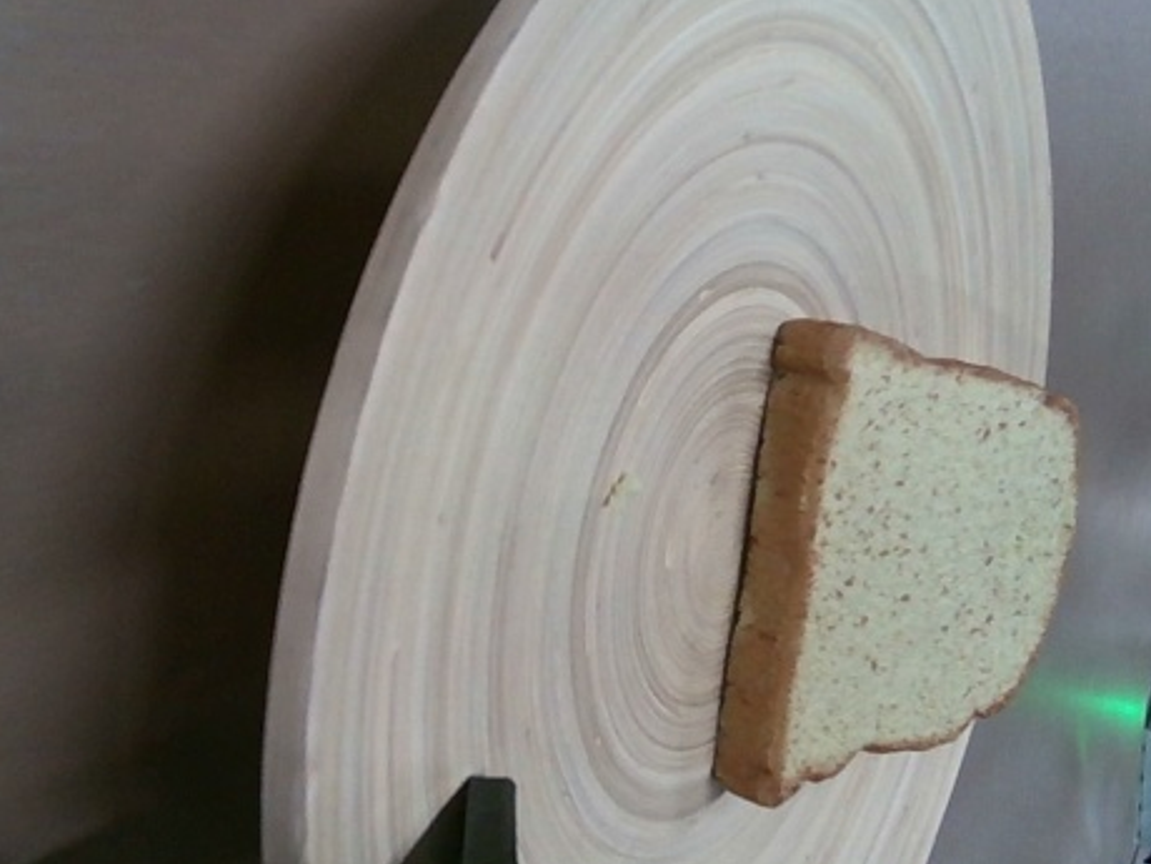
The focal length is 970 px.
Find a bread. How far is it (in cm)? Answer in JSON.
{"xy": [914, 504], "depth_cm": 23.7}
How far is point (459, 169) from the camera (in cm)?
11.3
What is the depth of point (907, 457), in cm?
23.1
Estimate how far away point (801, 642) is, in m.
0.220
